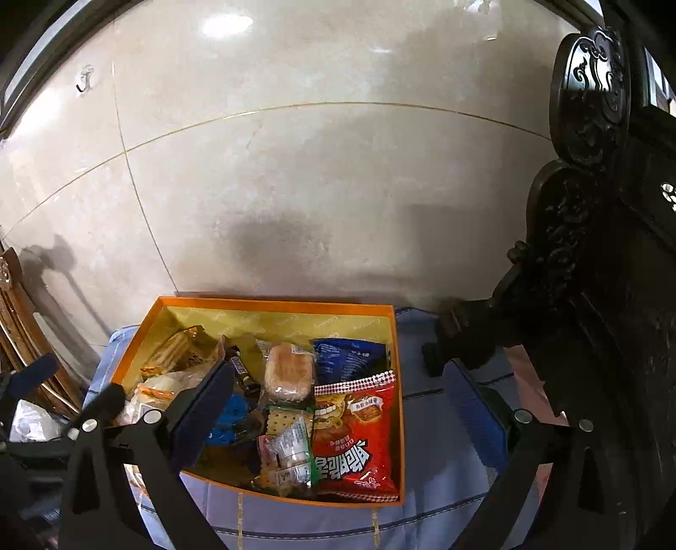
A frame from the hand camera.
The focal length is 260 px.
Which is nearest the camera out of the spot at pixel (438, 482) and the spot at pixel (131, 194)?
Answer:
The spot at pixel (438, 482) is closest.
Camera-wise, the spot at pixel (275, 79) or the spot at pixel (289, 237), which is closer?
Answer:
The spot at pixel (275, 79) is nearer the lens.
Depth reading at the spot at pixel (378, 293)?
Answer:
402 millimetres.
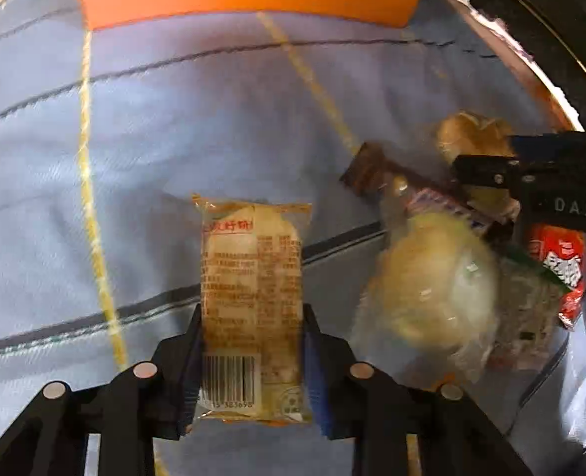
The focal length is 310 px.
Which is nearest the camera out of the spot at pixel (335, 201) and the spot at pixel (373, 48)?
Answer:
The spot at pixel (335, 201) is closest.
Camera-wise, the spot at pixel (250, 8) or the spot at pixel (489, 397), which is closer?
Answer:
The spot at pixel (489, 397) is nearer the lens.
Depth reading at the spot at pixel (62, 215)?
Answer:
129 millimetres.
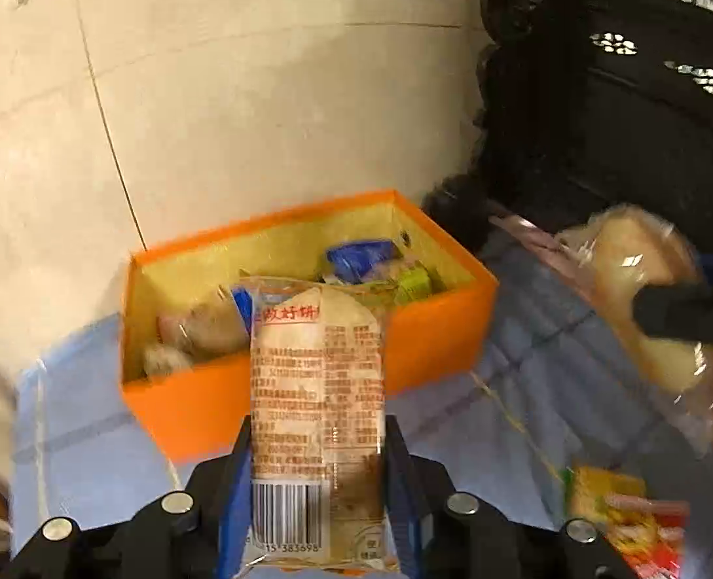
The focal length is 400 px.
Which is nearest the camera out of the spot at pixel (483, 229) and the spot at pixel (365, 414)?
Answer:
The spot at pixel (365, 414) is closest.
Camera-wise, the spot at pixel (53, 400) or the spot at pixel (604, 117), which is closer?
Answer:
The spot at pixel (53, 400) is nearer the lens.
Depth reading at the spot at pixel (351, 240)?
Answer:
534 millimetres.
